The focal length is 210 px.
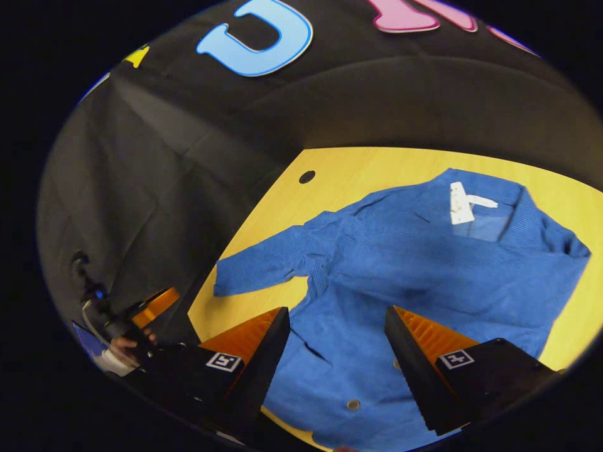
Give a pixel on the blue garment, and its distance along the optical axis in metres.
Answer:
[424,263], 0.236 metres

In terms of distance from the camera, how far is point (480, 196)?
234mm

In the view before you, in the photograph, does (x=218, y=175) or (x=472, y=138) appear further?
(x=218, y=175)

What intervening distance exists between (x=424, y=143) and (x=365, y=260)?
0.347 metres

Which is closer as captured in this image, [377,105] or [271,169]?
[377,105]

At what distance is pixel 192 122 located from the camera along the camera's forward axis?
56.4 cm

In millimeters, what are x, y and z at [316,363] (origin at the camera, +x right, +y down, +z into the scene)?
(15, 240, 240)

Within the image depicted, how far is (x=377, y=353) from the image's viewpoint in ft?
0.636

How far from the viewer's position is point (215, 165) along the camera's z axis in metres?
0.719

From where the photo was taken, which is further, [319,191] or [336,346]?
[319,191]

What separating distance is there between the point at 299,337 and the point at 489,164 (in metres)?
0.524

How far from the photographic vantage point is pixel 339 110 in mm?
393

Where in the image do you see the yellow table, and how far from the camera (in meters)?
(362,169), 0.457 meters

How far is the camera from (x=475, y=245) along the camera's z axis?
201mm

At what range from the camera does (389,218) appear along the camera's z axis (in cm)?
32.2

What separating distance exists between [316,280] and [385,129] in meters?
0.407

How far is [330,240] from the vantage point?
36.6 centimetres

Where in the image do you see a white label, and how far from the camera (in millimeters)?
(461,202), 253 millimeters

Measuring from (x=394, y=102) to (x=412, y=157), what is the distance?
15.8 cm

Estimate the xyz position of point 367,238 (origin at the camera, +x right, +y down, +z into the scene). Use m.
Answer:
(0.110, 0.024, 0.322)
